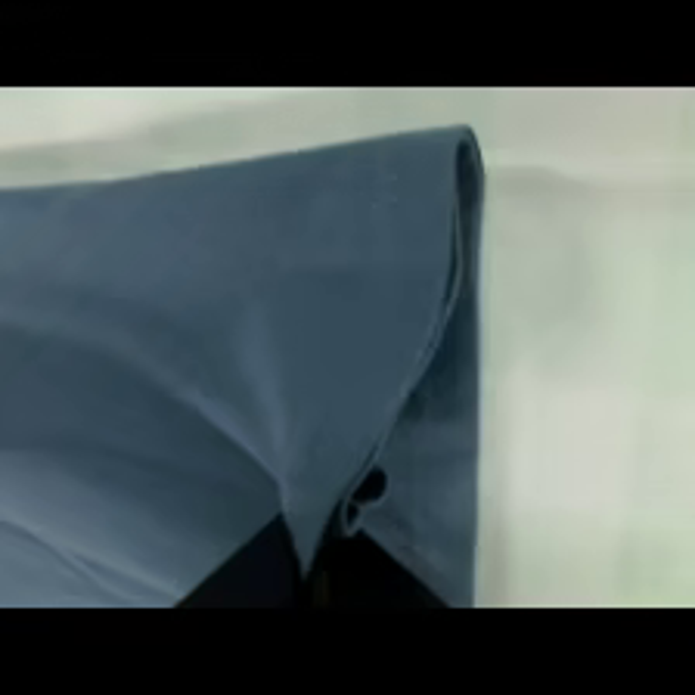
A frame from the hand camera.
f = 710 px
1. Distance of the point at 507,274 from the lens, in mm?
191 mm.
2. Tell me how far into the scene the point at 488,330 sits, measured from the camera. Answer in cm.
20.0 cm.
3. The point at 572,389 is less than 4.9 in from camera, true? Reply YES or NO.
NO.
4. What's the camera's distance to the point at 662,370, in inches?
6.9 in.
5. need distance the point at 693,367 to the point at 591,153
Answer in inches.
2.3 in.
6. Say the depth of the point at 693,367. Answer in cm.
17.3 cm.
